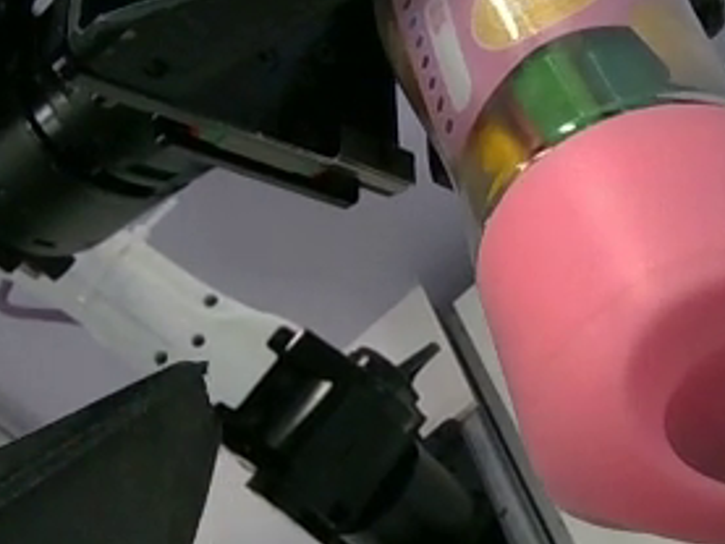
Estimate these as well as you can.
How far does the camera sit from the surface at (493,51) (millimetres)? Reply in plain English. The surface at (493,51) has a depth from the camera of 132 mm.
How far does the camera sit from the surface at (660,197) (millimetres)? Reply in plain English. The surface at (660,197) has a depth from the camera of 98 mm.
How far does the camera sit from the surface at (422,508) (millimetres)? Reply in plain English. The surface at (422,508) has a depth from the camera of 526 mm.
How far does the camera sit from the surface at (666,66) (millimetres)? Reply in plain English. The surface at (666,66) has a depth from the camera of 117 mm.
How far does the camera sit from the surface at (40,349) (millimetres)? Reply in plain English. The surface at (40,349) has a depth from the camera of 830 mm.
How far does the camera sit from the surface at (168,163) (millimetres)? Reply in plain English. The surface at (168,163) has a depth from the camera of 267 mm.
For the log: distance between the surface at (666,66) and the surface at (168,163) (millimetres)? Reply in plain English. The distance of the surface at (666,66) from the surface at (168,163) is about 171 mm.
